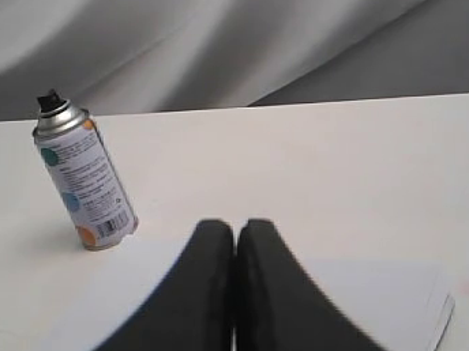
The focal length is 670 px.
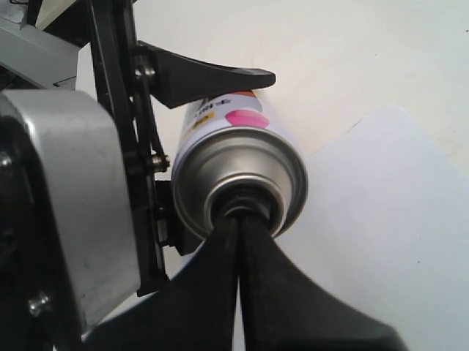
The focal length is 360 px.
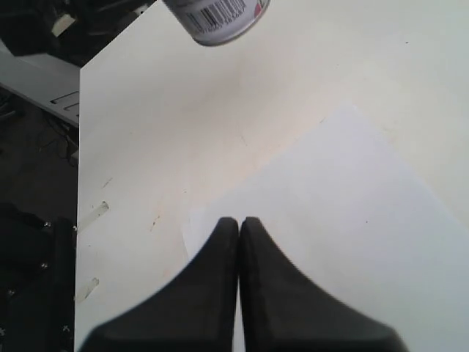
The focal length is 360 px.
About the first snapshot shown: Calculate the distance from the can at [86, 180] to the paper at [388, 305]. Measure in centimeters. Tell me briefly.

About 31.2 centimetres apart.

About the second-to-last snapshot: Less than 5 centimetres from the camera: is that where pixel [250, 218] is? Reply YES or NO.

NO

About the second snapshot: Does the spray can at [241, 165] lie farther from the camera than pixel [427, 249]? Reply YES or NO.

NO

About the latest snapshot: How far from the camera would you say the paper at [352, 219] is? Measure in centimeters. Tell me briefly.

Roughly 30.1 centimetres from the viewpoint.

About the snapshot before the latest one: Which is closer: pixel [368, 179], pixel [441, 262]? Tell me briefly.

I'd say pixel [441, 262].

